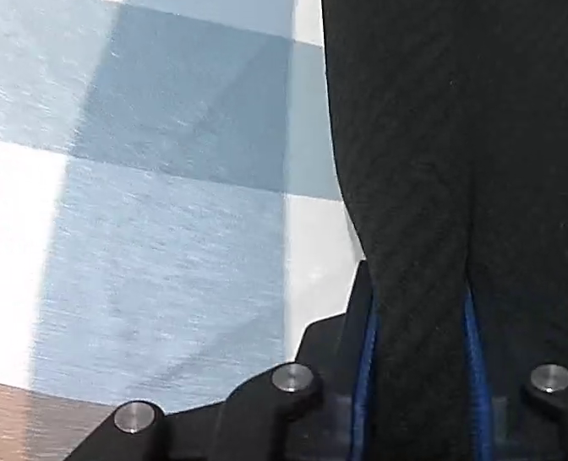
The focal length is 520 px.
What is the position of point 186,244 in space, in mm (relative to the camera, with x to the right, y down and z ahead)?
(-26, 4, 138)

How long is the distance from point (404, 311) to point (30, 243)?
3.72 inches

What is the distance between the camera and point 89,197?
136mm

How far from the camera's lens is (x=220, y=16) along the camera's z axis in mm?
176

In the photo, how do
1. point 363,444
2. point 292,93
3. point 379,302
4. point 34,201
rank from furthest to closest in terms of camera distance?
point 292,93 > point 34,201 > point 379,302 > point 363,444

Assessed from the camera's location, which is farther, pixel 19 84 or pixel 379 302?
pixel 19 84

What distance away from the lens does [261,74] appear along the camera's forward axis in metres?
0.17

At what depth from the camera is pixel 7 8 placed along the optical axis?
0.497 ft

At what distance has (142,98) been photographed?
0.15 metres

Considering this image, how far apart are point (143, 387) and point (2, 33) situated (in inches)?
4.68

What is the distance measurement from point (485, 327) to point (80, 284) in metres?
0.10

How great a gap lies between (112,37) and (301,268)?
9.7 cm

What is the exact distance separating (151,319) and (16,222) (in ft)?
0.15

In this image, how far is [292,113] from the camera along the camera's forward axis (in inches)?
6.51

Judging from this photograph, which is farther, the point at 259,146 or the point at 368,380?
the point at 259,146

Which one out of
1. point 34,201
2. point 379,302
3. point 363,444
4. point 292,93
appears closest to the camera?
point 363,444

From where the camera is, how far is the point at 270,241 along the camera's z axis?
145 millimetres

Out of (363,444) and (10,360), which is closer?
(363,444)

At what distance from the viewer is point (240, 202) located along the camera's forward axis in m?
0.15

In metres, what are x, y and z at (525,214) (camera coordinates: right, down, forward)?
(0.075, -0.004, 0.151)

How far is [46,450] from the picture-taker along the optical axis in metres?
0.10

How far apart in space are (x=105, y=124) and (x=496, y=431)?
129 millimetres

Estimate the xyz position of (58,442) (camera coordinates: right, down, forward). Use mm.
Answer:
(-55, 50, 107)
